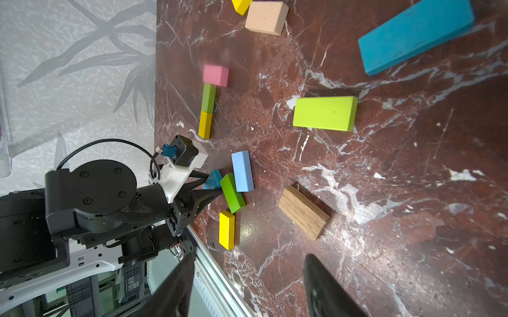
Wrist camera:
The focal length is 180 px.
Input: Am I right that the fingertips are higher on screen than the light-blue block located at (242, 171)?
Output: no
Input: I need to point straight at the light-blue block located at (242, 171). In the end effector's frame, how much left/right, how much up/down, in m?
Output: left: 0.011 and down: 0.054
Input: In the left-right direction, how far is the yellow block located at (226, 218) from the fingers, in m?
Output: left: 0.042
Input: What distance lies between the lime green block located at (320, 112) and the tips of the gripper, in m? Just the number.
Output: 0.152
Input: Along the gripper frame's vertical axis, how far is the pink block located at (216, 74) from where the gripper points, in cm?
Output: up: 7.2
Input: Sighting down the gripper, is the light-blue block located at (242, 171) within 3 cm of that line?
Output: no
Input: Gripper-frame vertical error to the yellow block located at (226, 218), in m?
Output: down: 0.148
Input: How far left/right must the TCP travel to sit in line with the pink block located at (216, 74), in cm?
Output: left: 6.0
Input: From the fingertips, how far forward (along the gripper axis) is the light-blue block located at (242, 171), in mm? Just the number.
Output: 183
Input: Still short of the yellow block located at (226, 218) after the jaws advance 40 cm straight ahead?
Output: no
